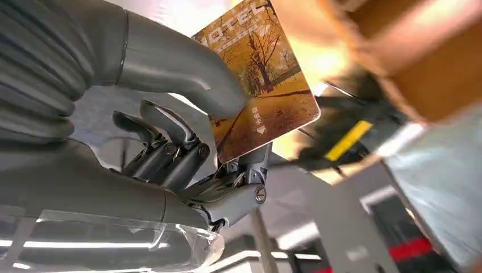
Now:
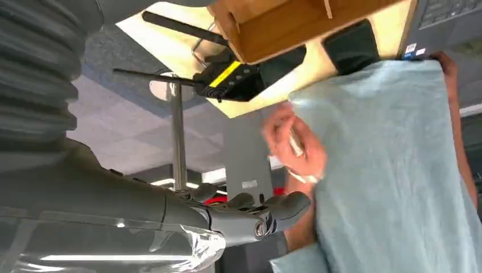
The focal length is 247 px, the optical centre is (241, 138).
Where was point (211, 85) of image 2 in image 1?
[327, 155]
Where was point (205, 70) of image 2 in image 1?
[317, 143]
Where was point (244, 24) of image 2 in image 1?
[394, 73]
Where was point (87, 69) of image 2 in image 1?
hidden
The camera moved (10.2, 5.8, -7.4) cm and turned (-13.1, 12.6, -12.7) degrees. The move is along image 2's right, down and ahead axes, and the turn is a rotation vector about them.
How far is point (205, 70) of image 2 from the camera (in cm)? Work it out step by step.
Match in image 1: (317, 143)
Lens distortion: small
Without the rotation = (317, 143) rotated by (13.1, -12.6, 12.7) degrees = (265, 97)
Parallax in x = 265 − 205 = 60 px
Pixels from centre = 265 − 241 = 24 px
Depth = (focal length × move right − pixels from centre × move ahead) / parallax = (247 × 10.2 − 24 × (-7.4)) / 60 = (2519.4 − (-177.6)) / 60 = 2697 / 60 = 45.0 cm
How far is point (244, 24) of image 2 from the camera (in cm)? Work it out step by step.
Match in image 1: (394, 73)
Lens distortion: small
Without the rotation = (394, 73) rotated by (13.1, -12.6, 12.7) degrees = (350, 49)
Parallax in x = 350 − 244 = 106 px
Pixels from centre = 350 − 241 = 109 px
Depth = (focal length × move right − pixels from centre × move ahead) / parallax = (247 × 10.2 − 109 × (-7.4)) / 106 = (2519.4 − (-806.6)) / 106 = 3326 / 106 = 31.4 cm
